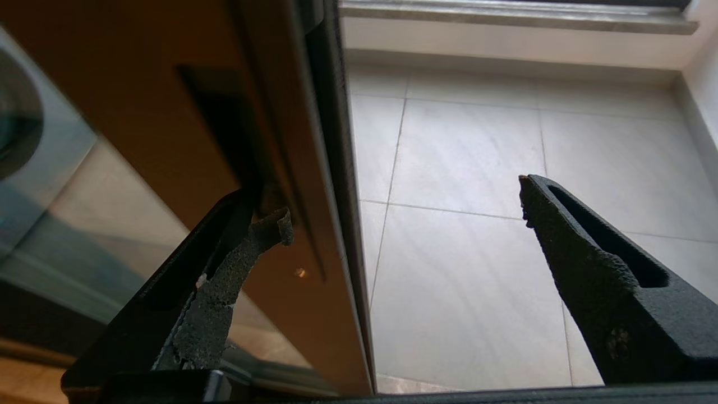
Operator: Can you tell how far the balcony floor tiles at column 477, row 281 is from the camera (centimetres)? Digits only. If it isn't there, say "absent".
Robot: 121
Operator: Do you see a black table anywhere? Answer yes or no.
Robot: no
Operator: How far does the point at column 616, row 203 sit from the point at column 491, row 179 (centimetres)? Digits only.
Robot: 46
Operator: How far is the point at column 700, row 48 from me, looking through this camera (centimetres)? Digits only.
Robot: 142
